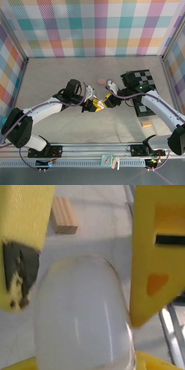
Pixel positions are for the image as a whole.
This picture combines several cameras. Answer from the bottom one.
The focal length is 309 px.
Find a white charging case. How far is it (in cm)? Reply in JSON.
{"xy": [81, 335], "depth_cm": 5.8}
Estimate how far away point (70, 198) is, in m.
0.47
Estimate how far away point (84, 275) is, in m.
0.07
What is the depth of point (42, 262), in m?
0.36
